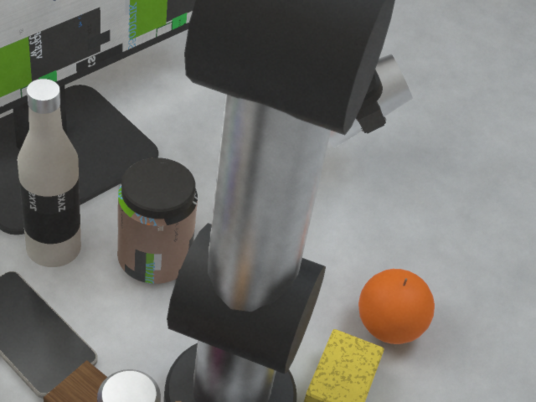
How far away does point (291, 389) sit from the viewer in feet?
3.139

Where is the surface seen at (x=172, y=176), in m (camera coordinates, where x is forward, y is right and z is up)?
(1.010, -0.098, 0.026)

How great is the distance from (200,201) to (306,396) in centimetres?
30.2

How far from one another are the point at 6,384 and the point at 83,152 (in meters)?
0.321

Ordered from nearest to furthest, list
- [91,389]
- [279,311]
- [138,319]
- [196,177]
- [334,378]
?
[279,311], [91,389], [334,378], [138,319], [196,177]

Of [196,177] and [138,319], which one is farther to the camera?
[196,177]

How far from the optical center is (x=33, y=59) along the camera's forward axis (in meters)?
1.044

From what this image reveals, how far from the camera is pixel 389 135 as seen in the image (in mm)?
1274

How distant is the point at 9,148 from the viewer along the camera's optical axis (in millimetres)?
1163

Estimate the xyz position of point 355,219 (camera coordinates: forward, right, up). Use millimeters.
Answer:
(1166, 105, -23)

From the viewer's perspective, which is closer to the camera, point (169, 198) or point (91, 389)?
point (91, 389)

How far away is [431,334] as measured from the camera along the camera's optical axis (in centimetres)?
106.5

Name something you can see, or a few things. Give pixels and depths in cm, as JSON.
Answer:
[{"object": "jar", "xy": [156, 219], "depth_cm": 98.8}]

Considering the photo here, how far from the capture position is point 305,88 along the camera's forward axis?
0.588 meters

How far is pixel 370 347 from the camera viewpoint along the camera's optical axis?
99.7 cm

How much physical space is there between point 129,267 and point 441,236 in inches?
14.77

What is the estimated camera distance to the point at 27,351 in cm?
98.1

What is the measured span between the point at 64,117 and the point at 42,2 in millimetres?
185
